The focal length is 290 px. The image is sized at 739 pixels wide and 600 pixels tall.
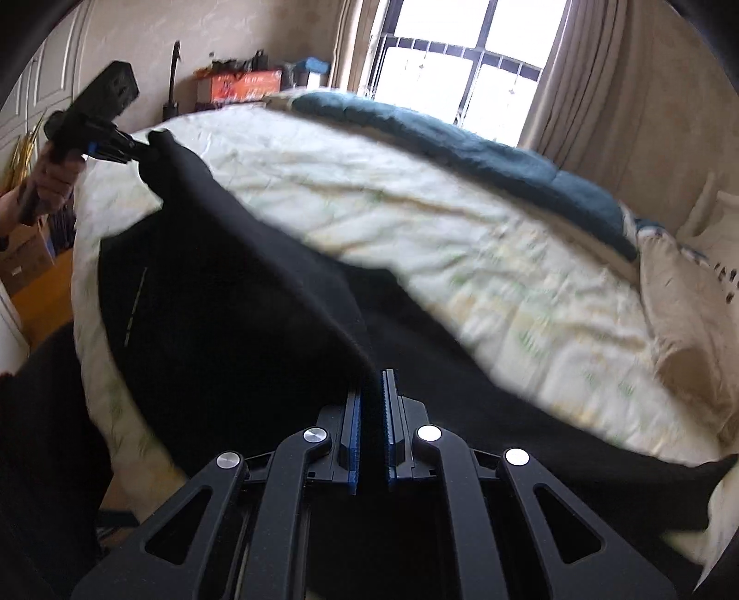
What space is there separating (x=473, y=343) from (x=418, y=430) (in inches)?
7.15

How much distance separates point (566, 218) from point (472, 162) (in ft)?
0.917

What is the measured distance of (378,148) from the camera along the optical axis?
68.7 centimetres

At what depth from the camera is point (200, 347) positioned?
172mm

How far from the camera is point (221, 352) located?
0.171 metres

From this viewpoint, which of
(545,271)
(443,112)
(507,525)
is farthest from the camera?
(443,112)

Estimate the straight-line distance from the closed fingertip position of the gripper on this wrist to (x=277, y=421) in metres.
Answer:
0.074

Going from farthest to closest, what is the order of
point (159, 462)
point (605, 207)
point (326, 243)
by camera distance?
point (605, 207), point (326, 243), point (159, 462)

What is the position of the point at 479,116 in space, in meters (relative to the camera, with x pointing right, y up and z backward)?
(0.658, 1.201, -1.379)

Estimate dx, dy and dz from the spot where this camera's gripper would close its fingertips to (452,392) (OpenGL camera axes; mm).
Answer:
(55, -24, -64)

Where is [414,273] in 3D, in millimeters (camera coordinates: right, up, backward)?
(43, 37, -298)

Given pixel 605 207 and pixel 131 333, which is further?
pixel 605 207

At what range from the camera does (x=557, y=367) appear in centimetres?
24.2

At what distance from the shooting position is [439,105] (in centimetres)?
150.7

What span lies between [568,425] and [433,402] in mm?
132

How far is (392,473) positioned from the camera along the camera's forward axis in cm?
6.5

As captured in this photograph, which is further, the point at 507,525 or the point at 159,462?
the point at 159,462

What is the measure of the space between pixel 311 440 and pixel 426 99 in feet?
6.938

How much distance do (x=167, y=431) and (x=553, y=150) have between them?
164.5 cm

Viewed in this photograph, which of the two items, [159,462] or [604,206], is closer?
[159,462]

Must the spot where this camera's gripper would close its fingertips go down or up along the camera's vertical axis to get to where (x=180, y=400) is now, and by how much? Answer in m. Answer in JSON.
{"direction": "down", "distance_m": 0.028}

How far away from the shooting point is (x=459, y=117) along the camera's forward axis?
1.471 m

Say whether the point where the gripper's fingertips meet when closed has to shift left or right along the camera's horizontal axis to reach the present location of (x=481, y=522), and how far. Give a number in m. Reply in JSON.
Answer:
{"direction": "right", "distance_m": 0.021}

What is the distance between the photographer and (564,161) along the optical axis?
3.546ft

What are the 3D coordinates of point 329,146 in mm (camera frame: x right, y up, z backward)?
(-111, 396, -606)

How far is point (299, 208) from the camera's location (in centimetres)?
35.3

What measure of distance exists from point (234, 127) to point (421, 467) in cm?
96.5
